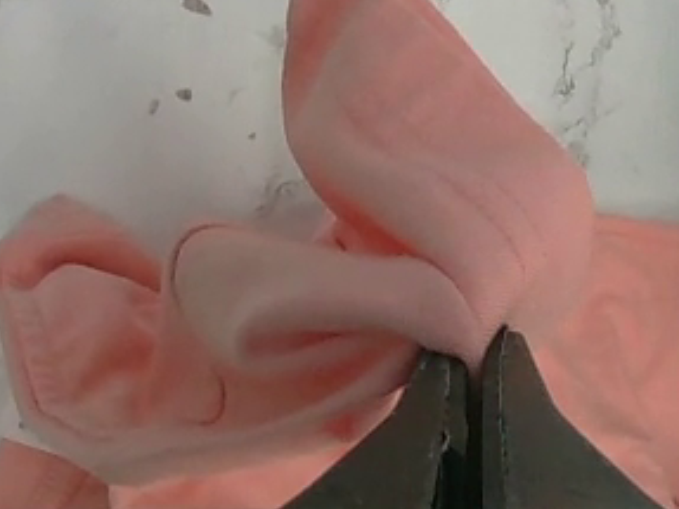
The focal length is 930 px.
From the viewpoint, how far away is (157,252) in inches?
13.04

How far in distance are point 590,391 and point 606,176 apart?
3.69 inches

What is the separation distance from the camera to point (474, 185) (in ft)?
0.521

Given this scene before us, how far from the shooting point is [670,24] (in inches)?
16.13

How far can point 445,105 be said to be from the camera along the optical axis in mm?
173

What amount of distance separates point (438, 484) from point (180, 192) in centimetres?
26.0

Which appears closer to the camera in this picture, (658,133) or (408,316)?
(408,316)

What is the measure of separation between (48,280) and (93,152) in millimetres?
50

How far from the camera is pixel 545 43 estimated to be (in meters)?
0.388

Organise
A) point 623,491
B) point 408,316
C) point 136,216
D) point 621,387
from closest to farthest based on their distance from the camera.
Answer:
point 623,491
point 408,316
point 136,216
point 621,387

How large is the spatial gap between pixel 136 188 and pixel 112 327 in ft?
0.182

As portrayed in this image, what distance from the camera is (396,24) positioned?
18.6cm

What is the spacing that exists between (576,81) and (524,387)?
0.303m

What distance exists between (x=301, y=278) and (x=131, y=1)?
0.673 feet

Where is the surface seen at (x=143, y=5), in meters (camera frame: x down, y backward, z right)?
(-0.087, -0.337, -0.068)

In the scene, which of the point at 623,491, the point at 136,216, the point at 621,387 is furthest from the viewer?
the point at 621,387

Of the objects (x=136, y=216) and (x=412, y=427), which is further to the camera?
(x=136, y=216)

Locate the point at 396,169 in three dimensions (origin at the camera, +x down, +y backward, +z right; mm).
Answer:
(-15, -165, 10)

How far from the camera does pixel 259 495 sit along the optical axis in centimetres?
29.4

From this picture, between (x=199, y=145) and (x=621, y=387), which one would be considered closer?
(x=199, y=145)

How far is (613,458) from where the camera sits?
0.370 m

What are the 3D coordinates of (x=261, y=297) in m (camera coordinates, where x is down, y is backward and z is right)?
(0.008, -0.170, -0.013)

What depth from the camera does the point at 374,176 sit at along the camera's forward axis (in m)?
0.166
